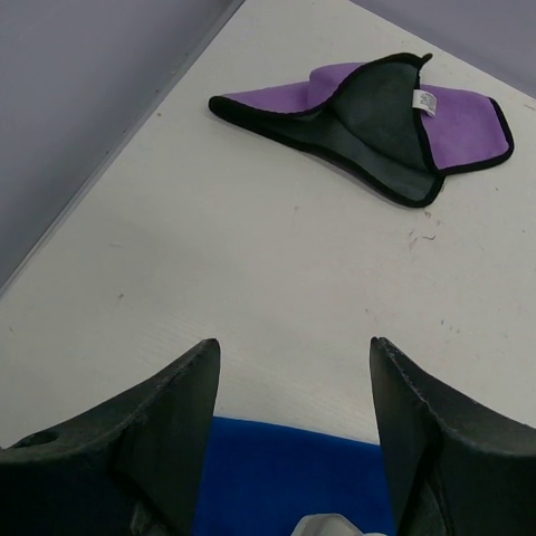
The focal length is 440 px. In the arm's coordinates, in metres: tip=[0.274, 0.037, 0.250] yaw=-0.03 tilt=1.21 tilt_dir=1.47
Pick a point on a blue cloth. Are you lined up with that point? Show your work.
Blue cloth: pixel (271, 475)
Spot straight below the gripper: (254, 398)
Gap right in the image ≈ 0.017 m
Gap up in the image ≈ -0.060 m
Image right, in the arm's axes = (cos(yaw), sin(yaw)) = (cos(-0.03), sin(-0.03)) = (1.000, -0.030)
Image up, in the arm's axes = (-sin(yaw), cos(yaw)) = (0.030, 1.000)
Move = gap right · image right + gap up · image up = 0.017 · (1.000, -0.030) + (-0.060) · (0.030, 1.000) = (0.015, -0.061) m
Goal = tip + move = (0.274, 0.037) + (0.015, -0.061) = (0.289, -0.024) m
Distance to move = √(0.015² + (-0.061)²) = 0.063 m
Lined up (within 0.02 m)? 0.063 ≥ 0.02, so no
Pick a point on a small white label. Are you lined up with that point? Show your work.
Small white label: pixel (422, 101)
Spot straight below the gripper: (254, 398)
Gap right in the image ≈ 0.170 m
Gap up in the image ≈ 0.325 m
Image right, in the arm's axes = (cos(yaw), sin(yaw)) = (cos(-0.03), sin(-0.03)) = (1.000, -0.030)
Image up, in the arm's axes = (-sin(yaw), cos(yaw)) = (0.030, 1.000)
Move = gap right · image right + gap up · image up = 0.170 · (1.000, -0.030) + 0.325 · (0.030, 1.000) = (0.180, 0.320) m
Goal = tip + move = (0.274, 0.037) + (0.180, 0.320) = (0.454, 0.357) m
Distance to move = √(0.180² + 0.320²) = 0.367 m
Lined up (within 0.02 m)? 0.367 ≥ 0.02, so no
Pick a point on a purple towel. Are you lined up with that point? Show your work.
Purple towel: pixel (351, 116)
Spot straight below the gripper: (254, 398)
Gap right in the image ≈ 0.086 m
Gap up in the image ≈ 0.291 m
Image right, in the arm's axes = (cos(yaw), sin(yaw)) = (cos(-0.03), sin(-0.03)) = (1.000, -0.030)
Image up, in the arm's axes = (-sin(yaw), cos(yaw)) = (0.030, 1.000)
Move = gap right · image right + gap up · image up = 0.086 · (1.000, -0.030) + 0.291 · (0.030, 1.000) = (0.095, 0.288) m
Goal = tip + move = (0.274, 0.037) + (0.095, 0.288) = (0.369, 0.325) m
Distance to move = √(0.095² + 0.288²) = 0.303 m
Lined up (within 0.02 m)? 0.303 ≥ 0.02, so no
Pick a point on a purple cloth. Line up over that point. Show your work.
Purple cloth: pixel (465, 133)
Spot straight below the gripper: (254, 398)
Gap right in the image ≈ 0.228 m
Gap up in the image ≈ 0.301 m
Image right, in the arm's axes = (cos(yaw), sin(yaw)) = (cos(-0.03), sin(-0.03)) = (1.000, -0.030)
Image up, in the arm's axes = (-sin(yaw), cos(yaw)) = (0.030, 1.000)
Move = gap right · image right + gap up · image up = 0.228 · (1.000, -0.030) + 0.301 · (0.030, 1.000) = (0.237, 0.294) m
Goal = tip + move = (0.274, 0.037) + (0.237, 0.294) = (0.511, 0.331) m
Distance to move = √(0.237² + 0.294²) = 0.378 m
Lined up already (within 0.02 m)? 0.378 ≥ 0.02, so no
